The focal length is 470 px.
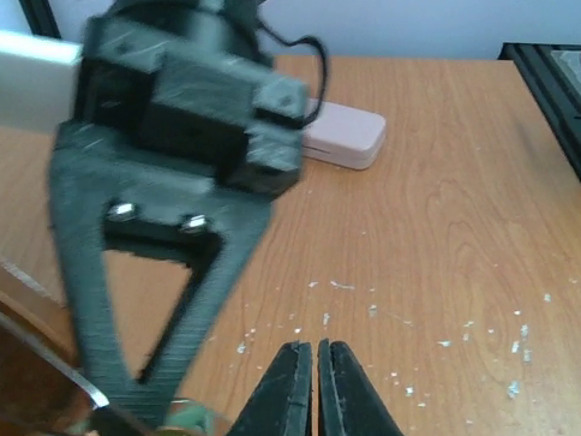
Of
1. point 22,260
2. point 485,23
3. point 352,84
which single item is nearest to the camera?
point 22,260

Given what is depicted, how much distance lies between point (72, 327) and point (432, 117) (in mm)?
518

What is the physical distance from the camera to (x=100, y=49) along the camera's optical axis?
117 mm

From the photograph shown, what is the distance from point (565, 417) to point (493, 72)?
19.20 inches

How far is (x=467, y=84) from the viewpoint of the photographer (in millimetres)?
622

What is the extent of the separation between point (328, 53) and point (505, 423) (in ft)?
1.947

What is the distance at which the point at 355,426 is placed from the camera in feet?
0.204

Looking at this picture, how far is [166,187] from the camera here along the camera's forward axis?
0.140 meters

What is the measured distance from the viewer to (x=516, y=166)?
1.615 ft

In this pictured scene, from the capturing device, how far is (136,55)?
0.121 m

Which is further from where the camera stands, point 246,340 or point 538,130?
point 538,130

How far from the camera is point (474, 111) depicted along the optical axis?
0.574m

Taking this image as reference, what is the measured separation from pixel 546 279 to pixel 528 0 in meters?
0.484

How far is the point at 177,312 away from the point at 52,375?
1.43 inches

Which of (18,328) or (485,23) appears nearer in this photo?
(18,328)

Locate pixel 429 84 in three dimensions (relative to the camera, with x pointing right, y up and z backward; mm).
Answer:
(189, 181, -625)

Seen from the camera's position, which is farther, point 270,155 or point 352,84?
point 352,84

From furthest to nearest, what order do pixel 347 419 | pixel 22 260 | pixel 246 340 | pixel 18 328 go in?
pixel 22 260, pixel 246 340, pixel 18 328, pixel 347 419

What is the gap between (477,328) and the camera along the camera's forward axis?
1.165 feet

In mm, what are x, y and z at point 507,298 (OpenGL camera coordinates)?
(175, -65, -374)

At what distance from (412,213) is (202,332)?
0.340 metres

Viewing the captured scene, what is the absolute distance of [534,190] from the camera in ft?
1.523

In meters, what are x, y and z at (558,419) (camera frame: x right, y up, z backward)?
(0.176, -0.132, -0.304)
